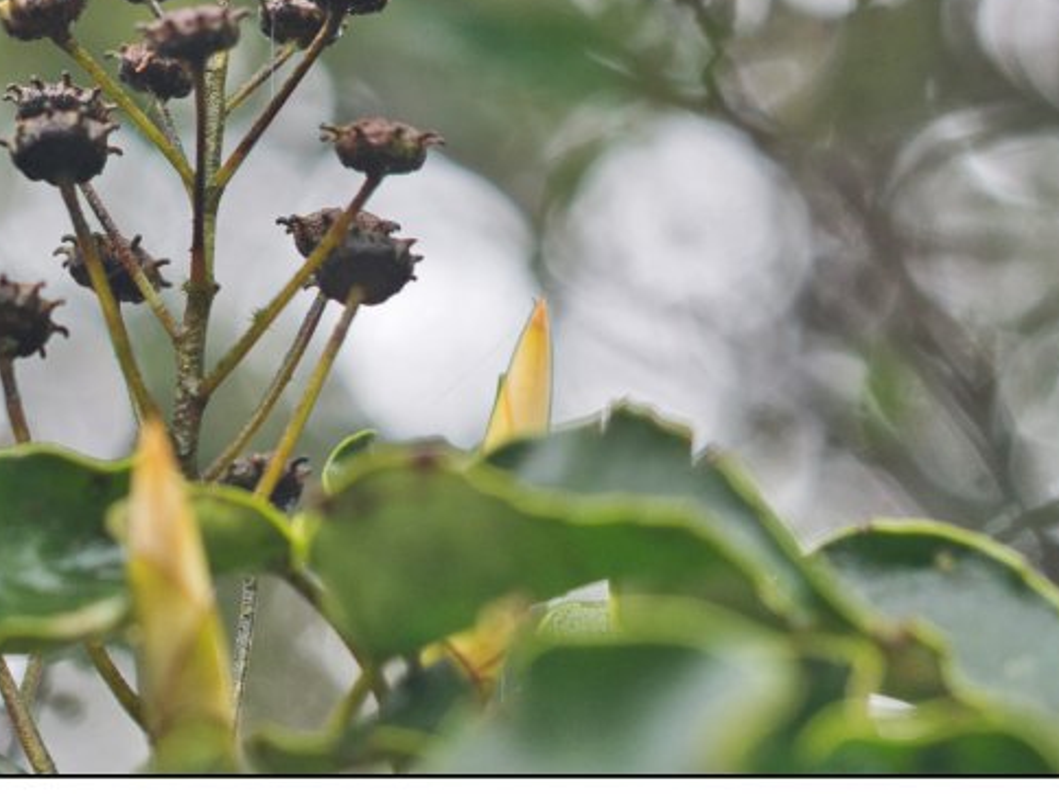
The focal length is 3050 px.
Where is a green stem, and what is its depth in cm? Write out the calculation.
Location: (108, 307)
Opposite edges: (64, 184), (147, 416)
Size in the image = sqrt((147 - 64)**2 + (416 - 184)**2) = 246 px
Real size ~ 1.6 cm
Depth = focal length * real size / size in the image = 3050 * 1.6 / 246 = 19.8 cm
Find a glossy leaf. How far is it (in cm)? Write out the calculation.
Location: (504, 547)
Opposite edges: (311, 543), (782, 593)
Size in the image = sqrt((782 - 311)**2 + (593 - 543)**2) = 474 px
Real size ~ 2.6 cm
Depth = focal length * real size / size in the image = 3050 * 2.6 / 474 = 16.7 cm
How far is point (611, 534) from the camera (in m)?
0.163
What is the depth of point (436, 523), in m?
0.168
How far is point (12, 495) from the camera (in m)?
0.181
